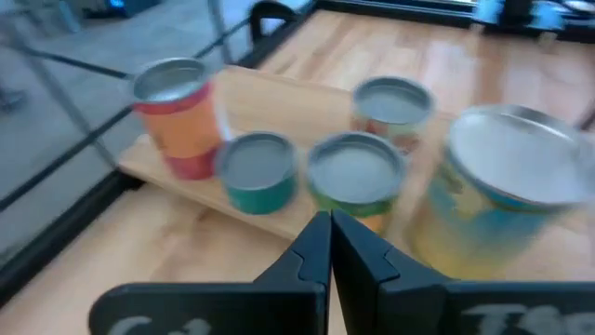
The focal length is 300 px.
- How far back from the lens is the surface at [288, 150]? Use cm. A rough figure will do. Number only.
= 25
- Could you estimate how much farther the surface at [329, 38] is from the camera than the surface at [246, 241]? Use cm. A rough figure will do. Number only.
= 26
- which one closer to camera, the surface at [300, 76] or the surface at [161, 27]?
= surface at [300, 76]
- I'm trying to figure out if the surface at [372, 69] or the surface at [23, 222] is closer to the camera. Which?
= surface at [372, 69]
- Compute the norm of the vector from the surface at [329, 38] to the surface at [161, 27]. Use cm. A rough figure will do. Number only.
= 263
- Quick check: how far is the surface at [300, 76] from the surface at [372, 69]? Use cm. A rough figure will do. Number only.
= 11
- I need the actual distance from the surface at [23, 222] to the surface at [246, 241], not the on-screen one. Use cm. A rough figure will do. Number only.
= 152
